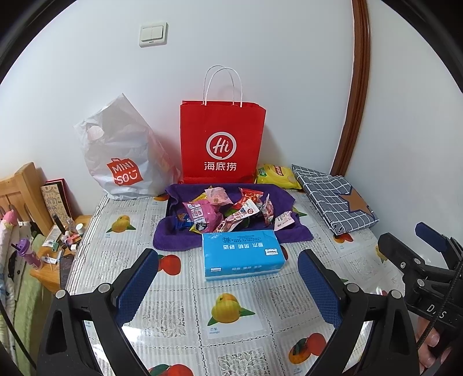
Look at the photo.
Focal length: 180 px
Operator: Which side of the star do I nudge, right or left, so it ends up closer to the middle of the image?
Robot: Right
Operator: Along the camera's left-right direction, which way would the star have to move to get closer to the blue tissue pack: right or left?
Robot: Left
